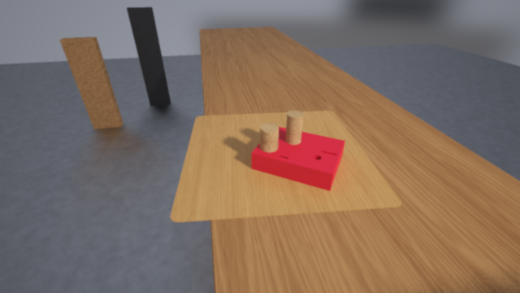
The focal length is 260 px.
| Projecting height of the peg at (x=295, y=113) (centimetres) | 5.6 cm |
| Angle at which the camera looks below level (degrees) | 32° |
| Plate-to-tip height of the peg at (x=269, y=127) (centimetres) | 4.1 cm |
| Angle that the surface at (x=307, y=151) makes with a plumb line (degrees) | 90° |
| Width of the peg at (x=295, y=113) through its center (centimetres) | 2.9 cm |
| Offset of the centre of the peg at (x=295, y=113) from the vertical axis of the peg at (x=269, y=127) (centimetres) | 5.2 cm |
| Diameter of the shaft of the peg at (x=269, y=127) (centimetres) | 3.2 cm |
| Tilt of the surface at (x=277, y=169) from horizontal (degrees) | 90° |
